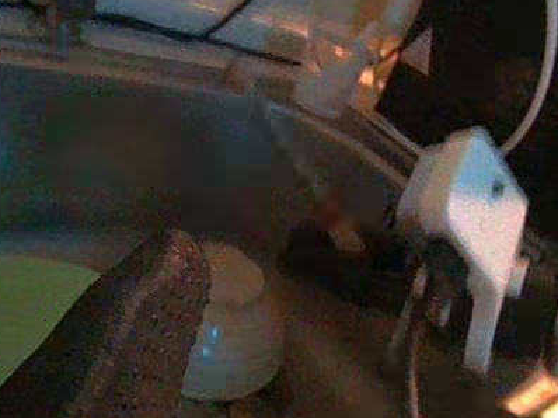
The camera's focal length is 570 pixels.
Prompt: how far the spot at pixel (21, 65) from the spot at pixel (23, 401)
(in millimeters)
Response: 379 mm

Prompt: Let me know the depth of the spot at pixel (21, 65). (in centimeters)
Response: 39.4 cm

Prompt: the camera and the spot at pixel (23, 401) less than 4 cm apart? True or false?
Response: false

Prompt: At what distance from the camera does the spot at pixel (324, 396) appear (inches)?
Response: 18.5 in

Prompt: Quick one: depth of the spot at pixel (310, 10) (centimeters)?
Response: 63.0 cm

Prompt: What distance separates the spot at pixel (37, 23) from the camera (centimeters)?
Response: 43.8 cm

